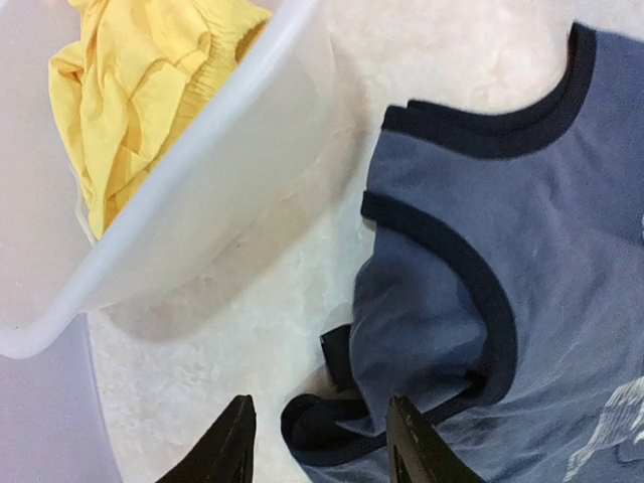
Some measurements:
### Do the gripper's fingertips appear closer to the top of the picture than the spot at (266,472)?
yes

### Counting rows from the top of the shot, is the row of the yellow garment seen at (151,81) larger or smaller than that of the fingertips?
smaller

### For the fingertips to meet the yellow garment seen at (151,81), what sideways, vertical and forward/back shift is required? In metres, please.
left 0.095 m, then up 0.097 m, then forward 0.121 m

